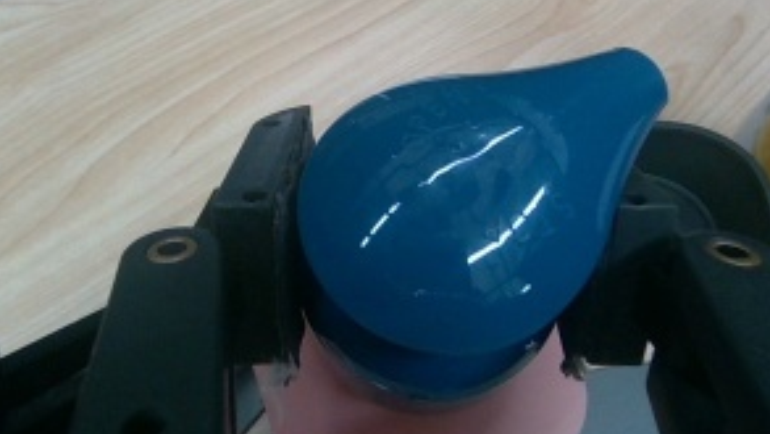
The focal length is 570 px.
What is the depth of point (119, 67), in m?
0.27
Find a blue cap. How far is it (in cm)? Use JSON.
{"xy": [466, 217], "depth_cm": 7.5}
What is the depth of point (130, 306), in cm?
6.2
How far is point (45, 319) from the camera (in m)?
0.21
